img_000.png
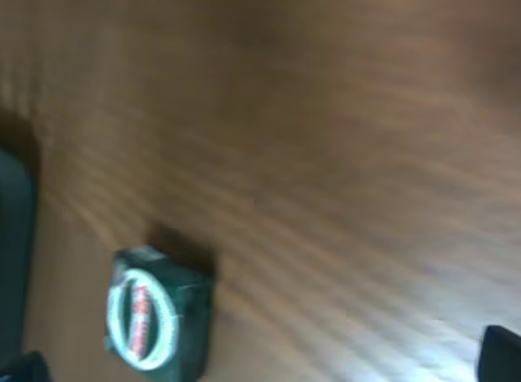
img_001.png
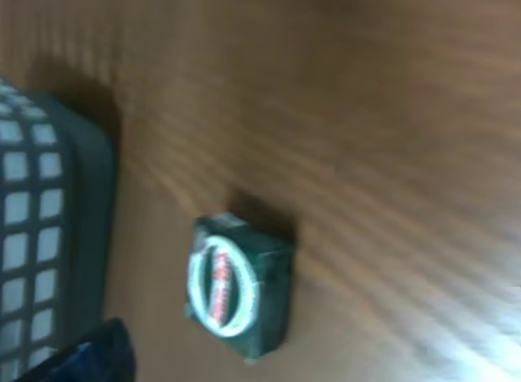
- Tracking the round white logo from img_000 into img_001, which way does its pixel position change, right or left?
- right
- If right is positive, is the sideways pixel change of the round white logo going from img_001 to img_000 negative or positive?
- negative
